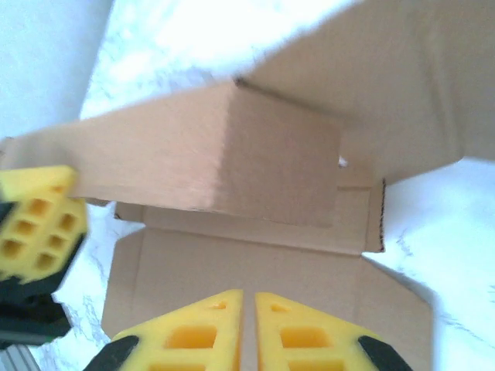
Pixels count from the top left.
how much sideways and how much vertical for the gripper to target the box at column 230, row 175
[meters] 0.006 m left / 0.033 m up.
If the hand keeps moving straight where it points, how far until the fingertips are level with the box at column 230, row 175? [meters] 0.025 m.
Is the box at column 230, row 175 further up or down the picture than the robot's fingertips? Up.
